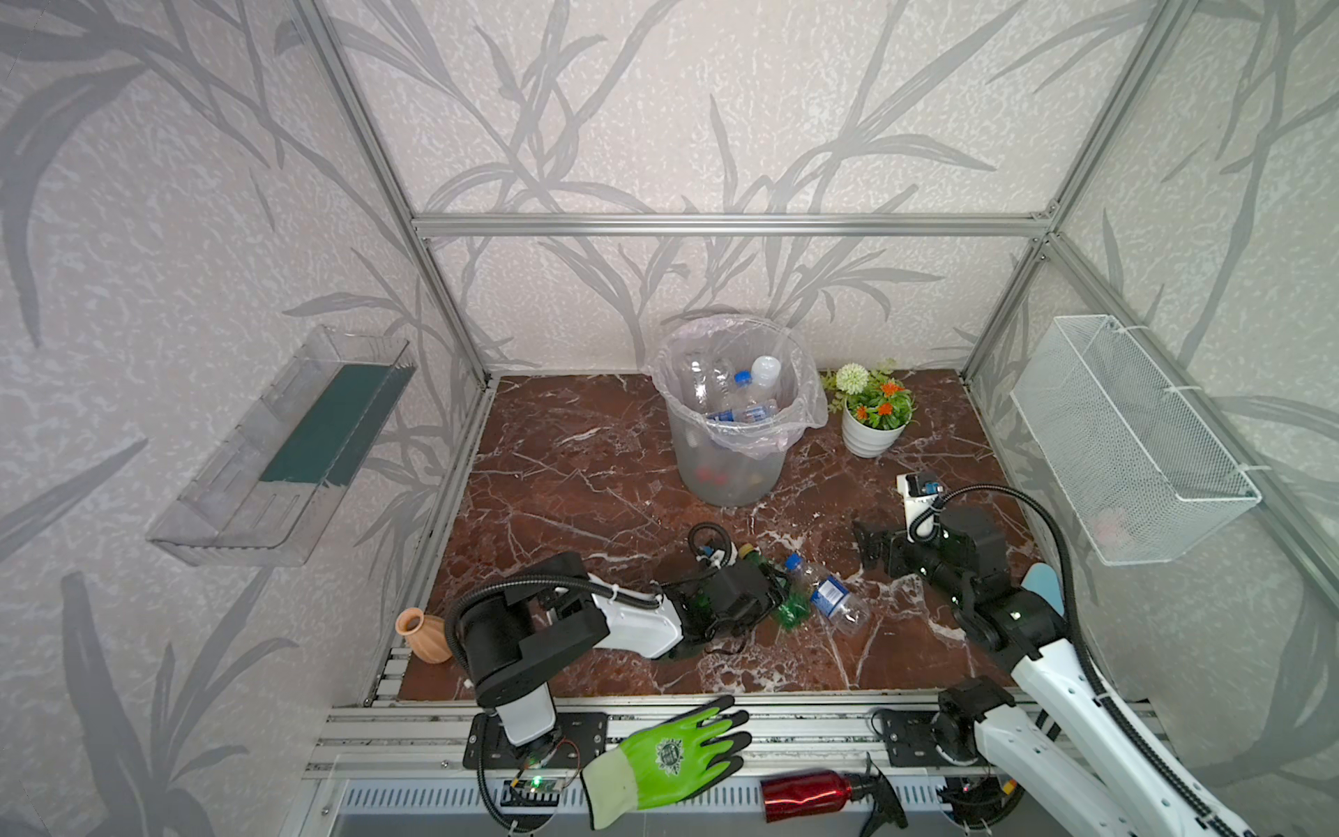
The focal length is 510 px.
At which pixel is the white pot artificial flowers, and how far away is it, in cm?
(877, 408), 97.3 cm
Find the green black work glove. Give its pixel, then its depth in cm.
(682, 757), 72.2 cm
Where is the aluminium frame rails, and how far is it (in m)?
(764, 713), 0.784 m
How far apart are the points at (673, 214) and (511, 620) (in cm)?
75.5
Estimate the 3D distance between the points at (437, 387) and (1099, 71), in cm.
130.2
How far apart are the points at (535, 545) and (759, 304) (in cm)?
67.7
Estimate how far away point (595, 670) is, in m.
0.818
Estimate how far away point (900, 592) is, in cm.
89.7
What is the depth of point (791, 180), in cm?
92.2
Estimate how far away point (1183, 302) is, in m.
0.731
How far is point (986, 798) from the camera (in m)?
0.717
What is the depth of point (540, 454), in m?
1.088
